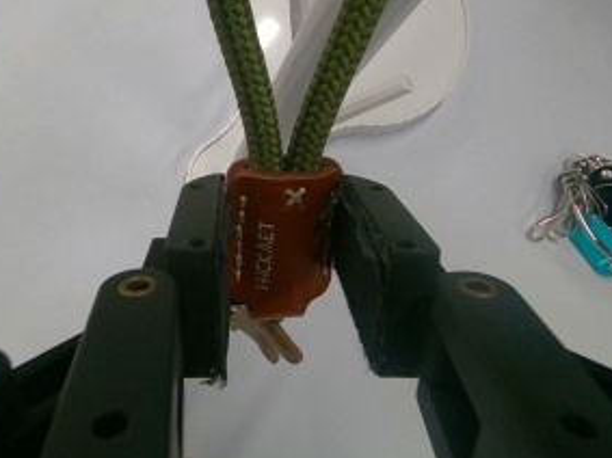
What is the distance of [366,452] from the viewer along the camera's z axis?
10.32 inches

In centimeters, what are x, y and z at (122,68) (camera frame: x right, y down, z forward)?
(-10.5, -9.2, 25.5)

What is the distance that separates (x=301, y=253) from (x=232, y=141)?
0.522 feet

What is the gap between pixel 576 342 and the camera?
1.056 feet

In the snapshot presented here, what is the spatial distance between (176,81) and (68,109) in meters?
0.062

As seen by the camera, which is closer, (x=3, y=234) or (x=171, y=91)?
(x=3, y=234)

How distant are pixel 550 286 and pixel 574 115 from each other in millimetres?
129

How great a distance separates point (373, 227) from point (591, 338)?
0.982 feet

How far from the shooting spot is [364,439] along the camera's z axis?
0.863 feet

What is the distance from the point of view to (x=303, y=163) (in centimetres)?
10.8

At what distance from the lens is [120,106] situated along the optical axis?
0.823 ft

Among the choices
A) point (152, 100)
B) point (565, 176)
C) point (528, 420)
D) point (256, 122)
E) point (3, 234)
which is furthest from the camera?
point (565, 176)

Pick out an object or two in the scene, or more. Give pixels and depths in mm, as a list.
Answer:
- brown leather tag (280, 240): 110 mm

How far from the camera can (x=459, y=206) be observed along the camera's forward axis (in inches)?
12.28

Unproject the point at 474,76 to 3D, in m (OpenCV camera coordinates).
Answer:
(0.115, -0.105, 0.336)

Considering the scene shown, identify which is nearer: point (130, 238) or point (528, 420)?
point (528, 420)

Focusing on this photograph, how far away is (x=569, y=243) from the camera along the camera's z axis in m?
0.334

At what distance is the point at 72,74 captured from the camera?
0.804ft
